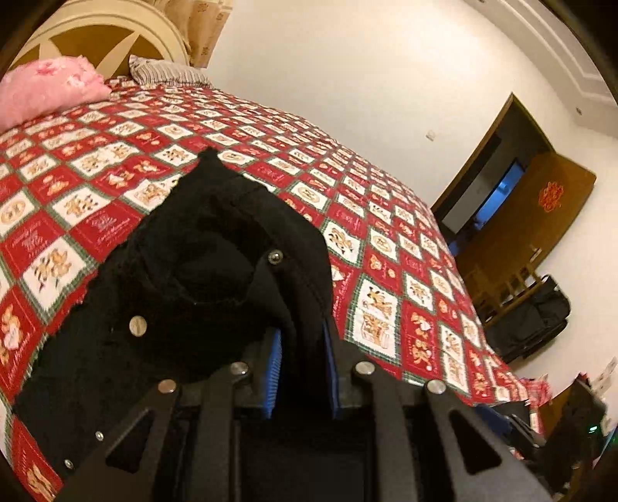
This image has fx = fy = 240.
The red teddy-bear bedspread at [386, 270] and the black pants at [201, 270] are 36.9 centimetres apart.
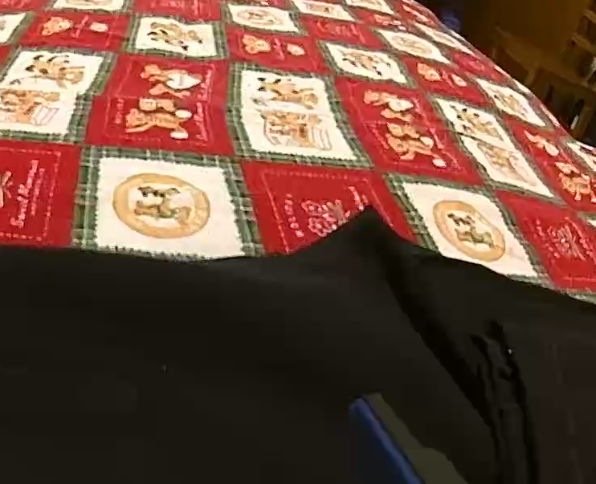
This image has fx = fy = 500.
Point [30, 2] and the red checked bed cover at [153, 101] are 26.8 centimetres apart.
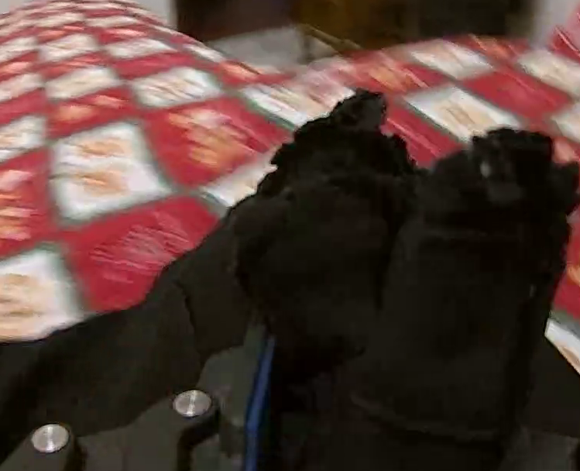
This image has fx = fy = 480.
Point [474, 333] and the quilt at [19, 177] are 42.3 centimetres apart.
